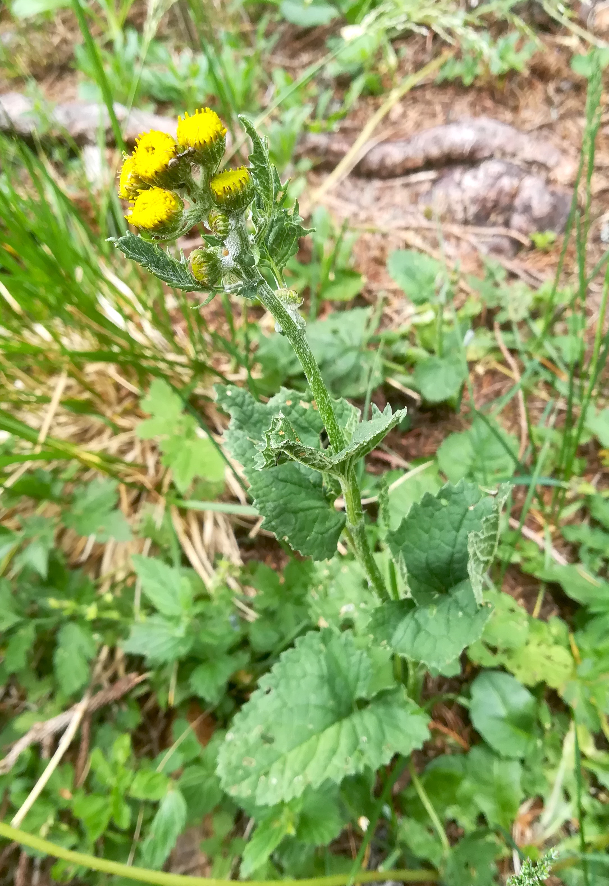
Operator: Depth order question: does the flowering plant seen at (301, 492) come after the cluster of yellow flowers seen at (174, 172) going away from the camera? Return a boolean.
Robot: true
Operator: Length of the straight line joining the leaf with jagged edge seen at (315, 723) and the hairy green stem seen at (331, 430) in millimeters? No need to be exact. Digits only.
Robot: 104
Operator: Can you see whether the leaf with jagged edge seen at (315, 723) or the hairy green stem seen at (331, 430) is farther from the camera?
Robot: leaf with jagged edge
Operator: Tell me how far into the scene the spot at (233, 191) sits, measured from the camera. Answer in millimeters. No need to be exact. Digits only.
Robot: 157
Operator: How far does the spot at (308, 608) lie from the point of view of this shot in millimeters? No need to be exact. Digits only.
Robot: 282
Operator: What's the depth of the spot at (601, 521) in this frame in millimeters? No need to be exact. Digits only.
Robot: 299
Operator: what depth is the spot at (223, 285) at
Answer in millimeters. No need to be exact. Digits only.
Robot: 166
